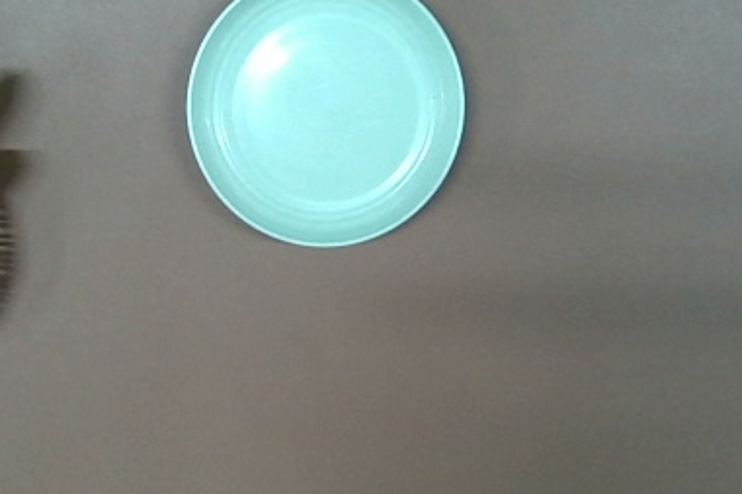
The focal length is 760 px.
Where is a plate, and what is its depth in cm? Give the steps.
Location: (327, 81)
Edge pixels: (188, 105), (463, 105)
Span in pixels = 463 - 188 = 275 px
Actual span ≈ 19.7 cm
Distance = focal length × actual span / span in pixels = 760 × 19.7 / 275 = 54.4 cm
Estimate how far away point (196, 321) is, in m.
0.613
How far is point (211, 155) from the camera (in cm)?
56.1
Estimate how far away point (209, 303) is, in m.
0.608
